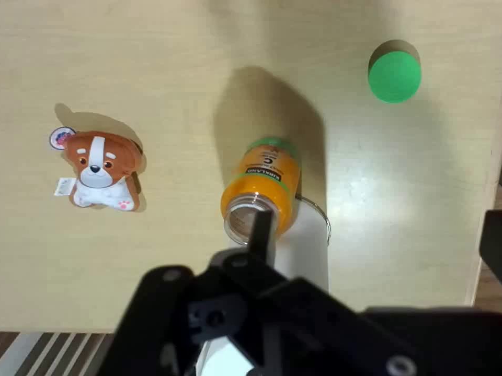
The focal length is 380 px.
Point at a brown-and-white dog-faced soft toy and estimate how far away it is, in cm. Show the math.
Pixel: (103, 154)
Edges: (99, 203), (104, 132)
Span in pixels = √((104 - 99)² + (203 - 132)²) = 71 px
Physical span ≈ 11.2 cm
Depth = focal length · physical span / span in pixels = 380 · 11.2 / 71 = 59.9 cm
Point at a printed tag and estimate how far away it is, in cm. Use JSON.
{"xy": [66, 183], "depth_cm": 63.8}
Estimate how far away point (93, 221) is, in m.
0.687
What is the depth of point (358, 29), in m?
0.504
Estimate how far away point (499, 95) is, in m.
0.530
